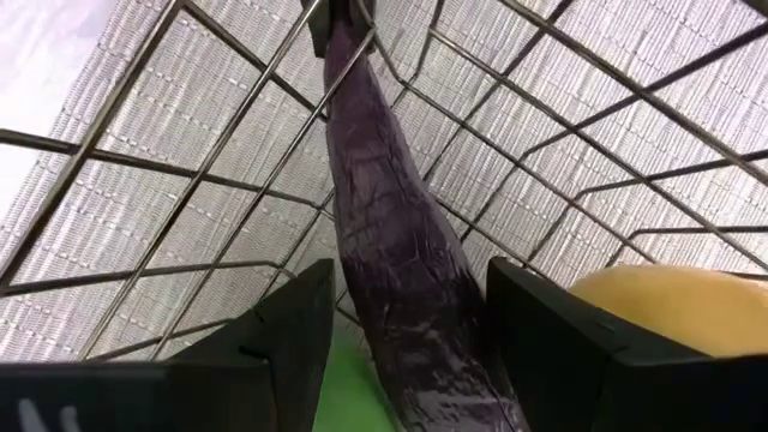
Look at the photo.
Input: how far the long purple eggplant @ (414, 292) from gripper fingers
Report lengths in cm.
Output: 1.6
